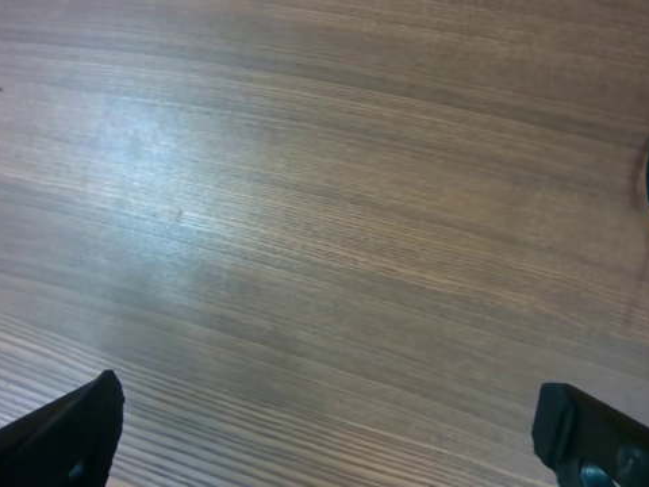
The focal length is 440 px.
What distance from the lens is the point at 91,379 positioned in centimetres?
38.3

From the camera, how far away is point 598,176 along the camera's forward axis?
0.34m

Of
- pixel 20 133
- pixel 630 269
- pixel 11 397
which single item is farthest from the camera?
pixel 20 133

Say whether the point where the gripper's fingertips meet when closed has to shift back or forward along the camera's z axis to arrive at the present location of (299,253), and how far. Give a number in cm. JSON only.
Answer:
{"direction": "forward", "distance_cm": 27.4}

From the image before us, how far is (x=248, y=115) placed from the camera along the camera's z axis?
39.2 centimetres

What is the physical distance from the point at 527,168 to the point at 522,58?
95mm

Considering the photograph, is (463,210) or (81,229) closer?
(463,210)

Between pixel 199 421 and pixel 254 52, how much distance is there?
1.069ft

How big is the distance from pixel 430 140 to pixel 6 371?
42.6 centimetres

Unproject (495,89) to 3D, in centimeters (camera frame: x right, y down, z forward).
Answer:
(14.3, -12.9, 36.2)

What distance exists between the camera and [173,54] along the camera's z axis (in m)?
0.41

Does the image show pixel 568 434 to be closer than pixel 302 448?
Yes

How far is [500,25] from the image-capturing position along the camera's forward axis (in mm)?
368

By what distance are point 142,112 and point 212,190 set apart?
10.4 centimetres

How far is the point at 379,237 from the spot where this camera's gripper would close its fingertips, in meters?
0.27

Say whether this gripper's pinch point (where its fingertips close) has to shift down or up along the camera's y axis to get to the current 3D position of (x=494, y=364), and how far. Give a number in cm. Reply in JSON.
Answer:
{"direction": "down", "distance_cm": 5.9}

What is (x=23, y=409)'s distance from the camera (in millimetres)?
389

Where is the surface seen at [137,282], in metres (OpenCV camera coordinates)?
(-0.164, 0.034, 0.388)

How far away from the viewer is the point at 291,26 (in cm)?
39.7

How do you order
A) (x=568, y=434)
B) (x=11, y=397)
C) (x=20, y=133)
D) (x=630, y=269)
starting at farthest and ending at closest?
(x=20, y=133), (x=11, y=397), (x=630, y=269), (x=568, y=434)

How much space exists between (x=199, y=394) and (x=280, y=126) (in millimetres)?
238

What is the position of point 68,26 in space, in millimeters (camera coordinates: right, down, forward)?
(-252, -214, 433)

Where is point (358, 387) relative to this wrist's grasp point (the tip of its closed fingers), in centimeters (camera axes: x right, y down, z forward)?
(2.6, 8.0, 25.3)

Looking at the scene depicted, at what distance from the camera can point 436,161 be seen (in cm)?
36.2

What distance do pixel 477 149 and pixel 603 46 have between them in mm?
134

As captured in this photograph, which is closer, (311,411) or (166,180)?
(311,411)

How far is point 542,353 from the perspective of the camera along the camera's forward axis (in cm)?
33.1
